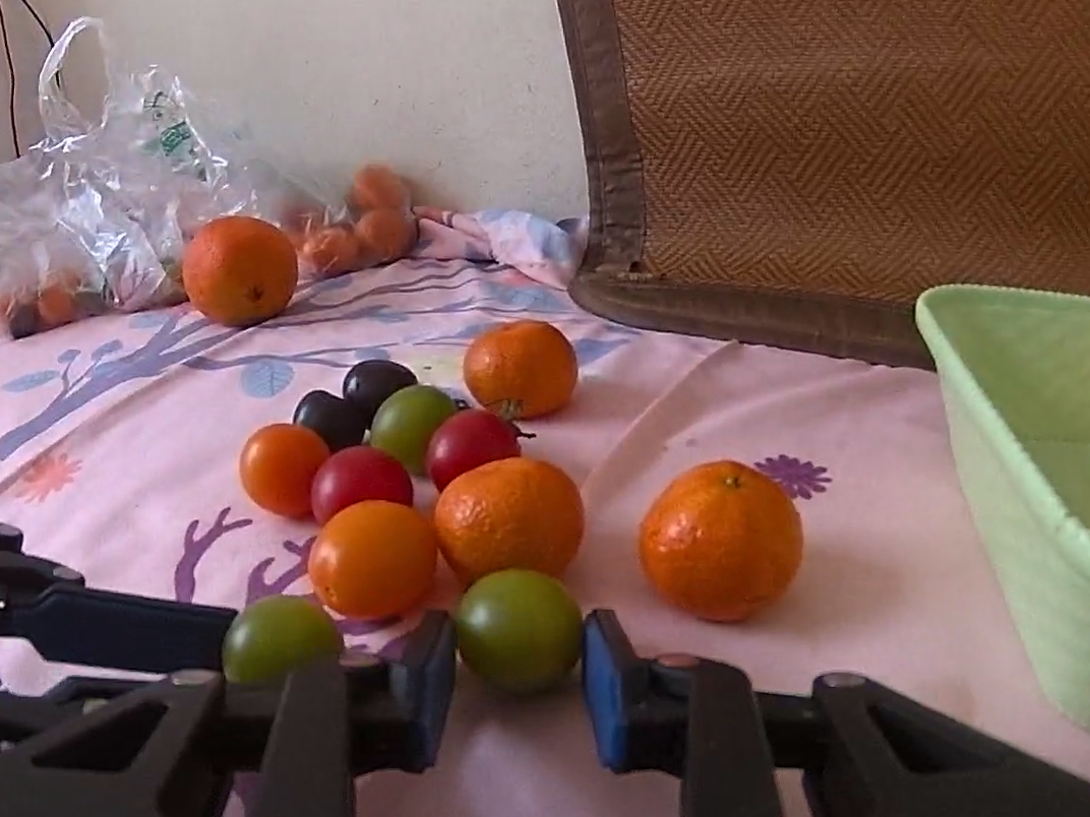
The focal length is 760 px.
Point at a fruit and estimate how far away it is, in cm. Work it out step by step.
Position in the image: (722, 537)
Edges: (655, 502), (790, 583)
Span in the image = √((790 − 655)² + (583 − 502)²) = 157 px
Actual span ≈ 3.8 cm
Depth = focal length × actual span / span in the image = 760 × 3.8 / 157 = 18.4 cm
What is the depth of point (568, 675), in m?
0.166
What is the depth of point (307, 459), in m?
0.227
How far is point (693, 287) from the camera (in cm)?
37.1
